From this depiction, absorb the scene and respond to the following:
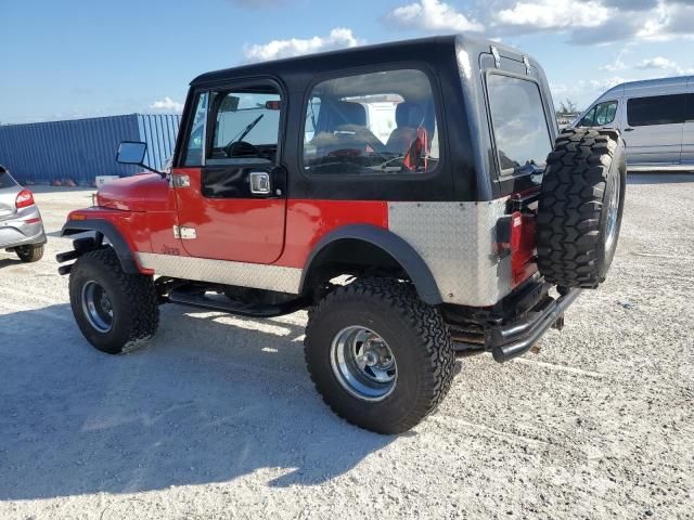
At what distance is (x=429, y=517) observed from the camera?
2.52 metres

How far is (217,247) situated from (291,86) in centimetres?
117

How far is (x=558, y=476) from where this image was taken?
274 cm

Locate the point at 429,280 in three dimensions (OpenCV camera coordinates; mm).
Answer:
(421, 102, 2893)

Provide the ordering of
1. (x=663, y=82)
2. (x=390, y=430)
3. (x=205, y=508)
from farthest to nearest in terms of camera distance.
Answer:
(x=663, y=82), (x=390, y=430), (x=205, y=508)

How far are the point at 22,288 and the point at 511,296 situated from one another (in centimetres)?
570

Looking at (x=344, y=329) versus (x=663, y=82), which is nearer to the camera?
(x=344, y=329)

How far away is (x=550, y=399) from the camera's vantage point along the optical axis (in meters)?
3.47

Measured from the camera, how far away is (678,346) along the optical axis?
409cm

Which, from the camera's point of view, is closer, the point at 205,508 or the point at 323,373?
the point at 205,508

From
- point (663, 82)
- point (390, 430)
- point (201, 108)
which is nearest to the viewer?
point (390, 430)

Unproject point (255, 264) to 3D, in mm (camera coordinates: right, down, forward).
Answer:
(-584, 31, 3629)

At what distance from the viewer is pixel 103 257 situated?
4.45m

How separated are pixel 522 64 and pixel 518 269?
4.67ft

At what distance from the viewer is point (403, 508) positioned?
2.59 meters

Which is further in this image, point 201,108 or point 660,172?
point 660,172

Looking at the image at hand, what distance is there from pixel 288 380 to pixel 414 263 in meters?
1.52

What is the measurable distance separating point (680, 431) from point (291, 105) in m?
2.81

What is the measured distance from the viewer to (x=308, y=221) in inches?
130

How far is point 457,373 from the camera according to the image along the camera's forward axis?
389 cm

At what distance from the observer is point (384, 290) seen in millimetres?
3068

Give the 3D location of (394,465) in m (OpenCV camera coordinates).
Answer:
(0.24, 1.05, 2.92)

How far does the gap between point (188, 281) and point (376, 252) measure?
193cm
